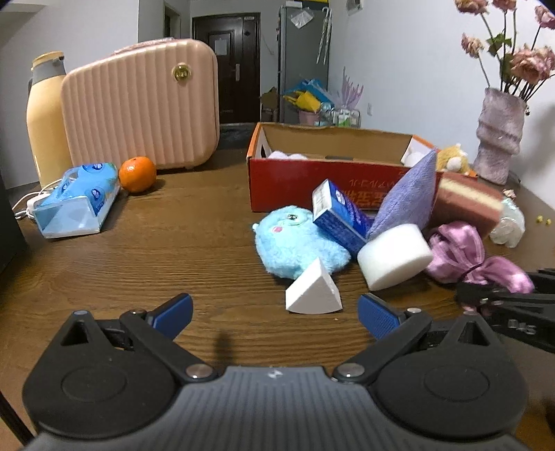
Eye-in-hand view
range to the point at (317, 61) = 246.1 cm
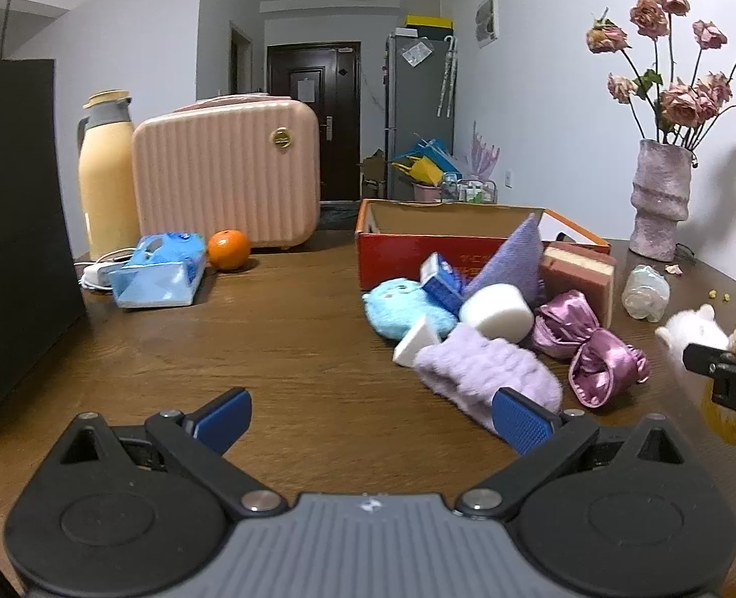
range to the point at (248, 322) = 38.2 cm
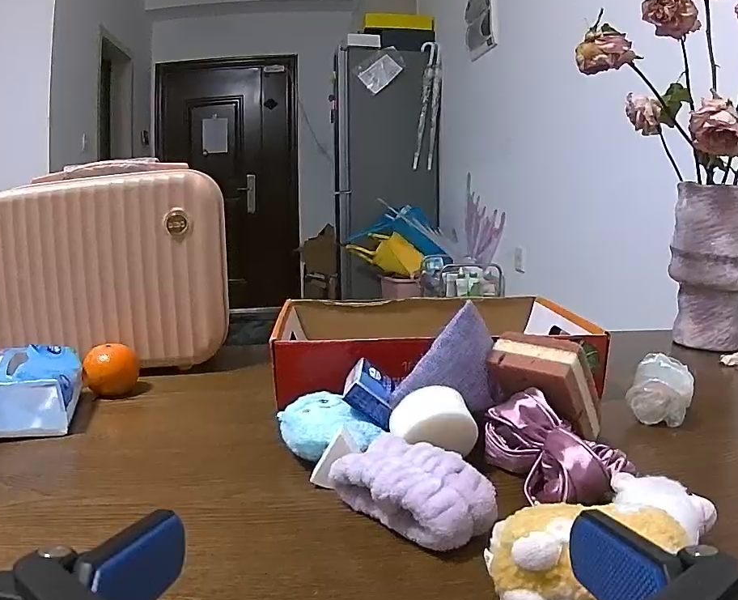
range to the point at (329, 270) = 442.4 cm
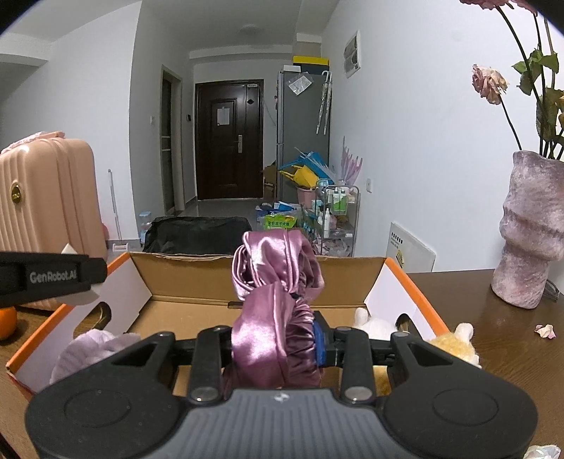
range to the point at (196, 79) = 359.5 cm
